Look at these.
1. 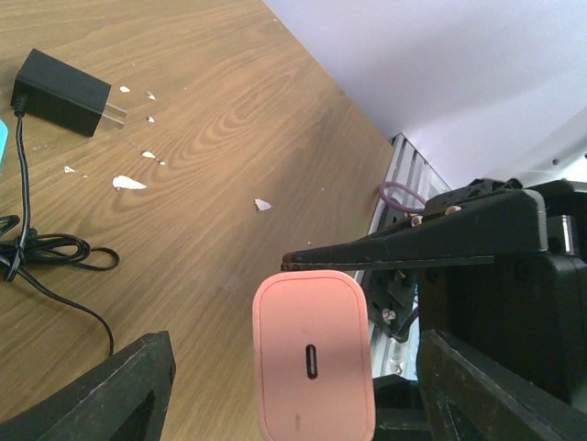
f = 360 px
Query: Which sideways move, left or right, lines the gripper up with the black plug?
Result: left
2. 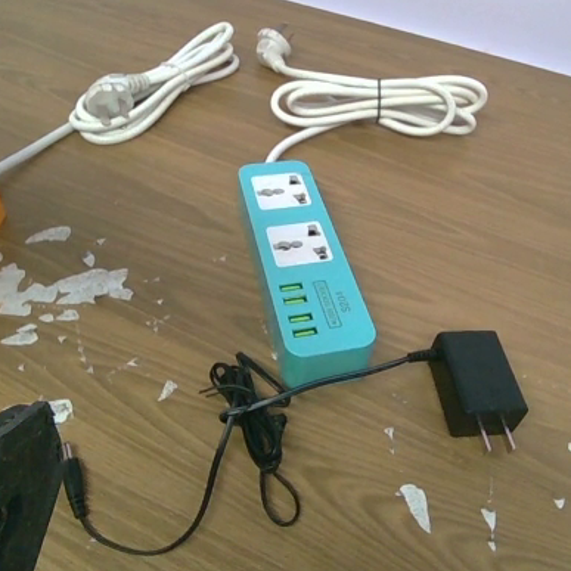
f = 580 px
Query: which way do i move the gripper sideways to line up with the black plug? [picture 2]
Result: right
